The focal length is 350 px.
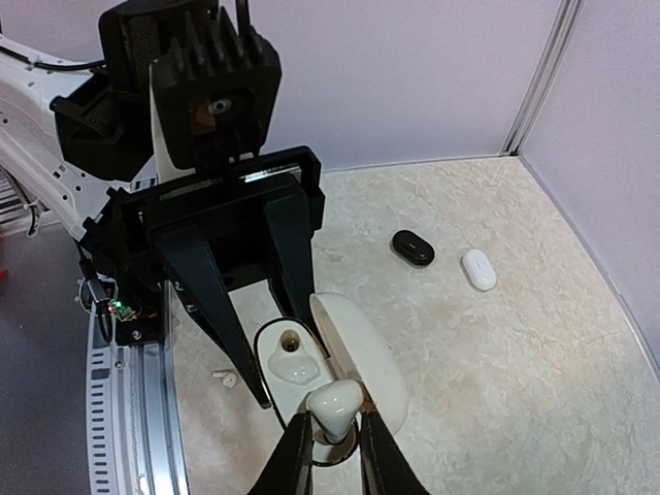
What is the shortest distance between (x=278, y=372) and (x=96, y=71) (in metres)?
0.262

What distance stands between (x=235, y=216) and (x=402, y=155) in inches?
23.55

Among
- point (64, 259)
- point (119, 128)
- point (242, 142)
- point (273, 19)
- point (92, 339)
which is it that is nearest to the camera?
point (242, 142)

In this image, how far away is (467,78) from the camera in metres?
0.571

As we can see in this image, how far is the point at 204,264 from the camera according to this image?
5.09 inches

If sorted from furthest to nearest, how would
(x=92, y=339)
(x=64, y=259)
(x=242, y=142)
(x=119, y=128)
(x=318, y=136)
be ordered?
(x=318, y=136)
(x=64, y=259)
(x=92, y=339)
(x=119, y=128)
(x=242, y=142)

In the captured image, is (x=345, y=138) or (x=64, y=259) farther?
(x=345, y=138)

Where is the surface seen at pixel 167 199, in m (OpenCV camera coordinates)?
(-0.071, -0.020, 0.140)

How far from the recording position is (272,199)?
0.146 metres

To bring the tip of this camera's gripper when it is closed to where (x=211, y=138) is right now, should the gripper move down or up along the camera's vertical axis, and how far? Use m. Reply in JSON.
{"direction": "up", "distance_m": 0.087}

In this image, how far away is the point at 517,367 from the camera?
0.407 meters

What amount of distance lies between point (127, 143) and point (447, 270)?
0.438m

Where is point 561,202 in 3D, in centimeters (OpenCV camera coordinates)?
(48.4, -9.1, 62.8)

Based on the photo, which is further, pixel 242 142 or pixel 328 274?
pixel 328 274

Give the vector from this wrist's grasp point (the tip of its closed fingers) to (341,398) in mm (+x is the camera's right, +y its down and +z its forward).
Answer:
(2, -10, -1)

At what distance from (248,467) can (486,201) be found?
0.561 metres

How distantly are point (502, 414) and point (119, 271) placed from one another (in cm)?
48.9

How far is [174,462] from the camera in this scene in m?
0.315

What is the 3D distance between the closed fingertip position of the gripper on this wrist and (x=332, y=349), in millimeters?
27

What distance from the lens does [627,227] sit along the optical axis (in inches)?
18.51

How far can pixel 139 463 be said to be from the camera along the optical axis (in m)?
0.306

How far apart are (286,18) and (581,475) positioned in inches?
29.12

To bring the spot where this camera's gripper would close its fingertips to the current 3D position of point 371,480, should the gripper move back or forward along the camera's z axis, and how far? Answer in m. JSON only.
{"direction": "back", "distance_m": 0.024}

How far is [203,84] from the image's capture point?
0.260 ft

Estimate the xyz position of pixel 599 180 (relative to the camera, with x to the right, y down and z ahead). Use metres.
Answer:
(0.501, -0.121, 0.517)

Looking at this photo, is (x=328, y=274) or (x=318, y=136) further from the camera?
(x=318, y=136)

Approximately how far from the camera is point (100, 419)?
0.329 m
